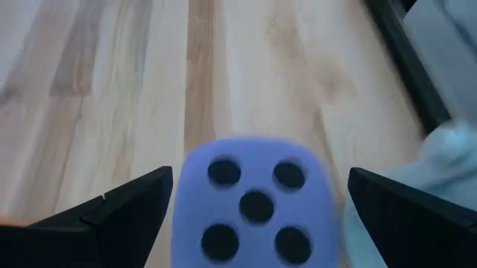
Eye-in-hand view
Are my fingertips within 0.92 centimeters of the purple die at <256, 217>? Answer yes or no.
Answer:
No.
